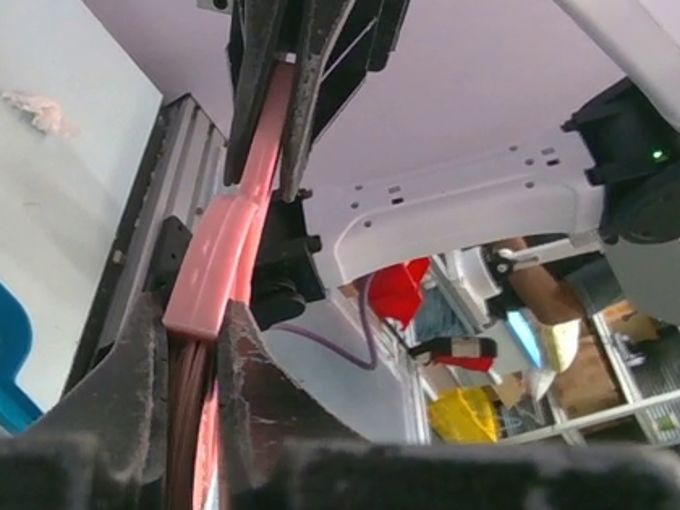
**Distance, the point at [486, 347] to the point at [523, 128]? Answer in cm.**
38.7 cm

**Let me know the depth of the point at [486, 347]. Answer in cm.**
110.6 cm

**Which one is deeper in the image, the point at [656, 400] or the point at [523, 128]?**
the point at [656, 400]

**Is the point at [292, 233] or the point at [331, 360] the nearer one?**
the point at [292, 233]

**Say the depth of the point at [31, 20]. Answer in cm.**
56.4 cm

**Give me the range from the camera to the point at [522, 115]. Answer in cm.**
83.0 cm

